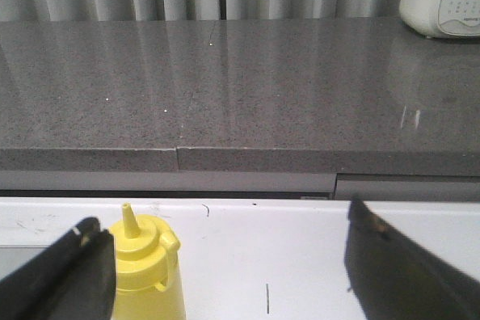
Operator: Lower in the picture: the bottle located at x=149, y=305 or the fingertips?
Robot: The bottle located at x=149, y=305.
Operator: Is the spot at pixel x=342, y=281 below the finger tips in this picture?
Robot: Yes.
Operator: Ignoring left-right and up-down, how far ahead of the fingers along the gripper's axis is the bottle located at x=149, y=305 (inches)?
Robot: ~5.7 in.
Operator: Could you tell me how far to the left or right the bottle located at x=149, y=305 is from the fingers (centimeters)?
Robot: Left: 5.8 cm.
